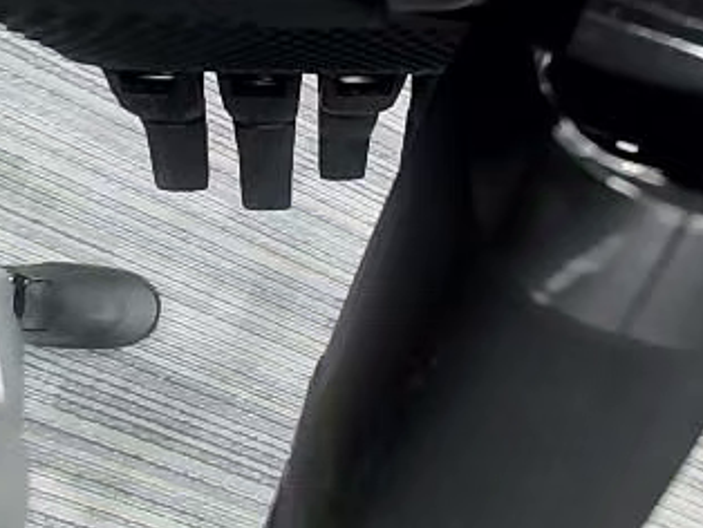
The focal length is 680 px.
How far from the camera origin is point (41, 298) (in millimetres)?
513

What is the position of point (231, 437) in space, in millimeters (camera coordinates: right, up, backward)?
(-104, -147, -597)

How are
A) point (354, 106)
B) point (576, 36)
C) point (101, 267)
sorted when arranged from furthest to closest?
point (101, 267) → point (354, 106) → point (576, 36)

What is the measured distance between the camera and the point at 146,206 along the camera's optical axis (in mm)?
568

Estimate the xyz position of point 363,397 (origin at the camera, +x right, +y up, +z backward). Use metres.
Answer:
(0.001, -0.013, -0.067)

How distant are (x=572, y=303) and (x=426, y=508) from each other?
24mm

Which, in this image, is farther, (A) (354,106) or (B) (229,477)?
(B) (229,477)

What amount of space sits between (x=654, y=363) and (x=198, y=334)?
54.9cm

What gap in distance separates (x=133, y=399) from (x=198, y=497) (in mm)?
102

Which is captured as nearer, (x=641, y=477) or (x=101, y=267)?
(x=641, y=477)

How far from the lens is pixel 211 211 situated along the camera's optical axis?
1.899 feet

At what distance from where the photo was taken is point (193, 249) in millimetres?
577

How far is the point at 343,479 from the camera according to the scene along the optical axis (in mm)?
69

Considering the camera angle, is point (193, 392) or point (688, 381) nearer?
point (688, 381)

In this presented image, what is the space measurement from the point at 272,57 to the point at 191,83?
0.162 ft

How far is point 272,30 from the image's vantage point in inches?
2.98

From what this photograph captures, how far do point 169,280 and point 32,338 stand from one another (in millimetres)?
113

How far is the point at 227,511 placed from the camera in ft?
1.97

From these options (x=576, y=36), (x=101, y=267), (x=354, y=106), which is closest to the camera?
(x=576, y=36)

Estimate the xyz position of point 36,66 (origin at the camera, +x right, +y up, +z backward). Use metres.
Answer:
(-0.266, 0.167, -0.550)

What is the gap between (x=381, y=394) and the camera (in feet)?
0.21

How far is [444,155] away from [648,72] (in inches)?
0.70

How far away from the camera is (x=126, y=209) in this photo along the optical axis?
0.57m
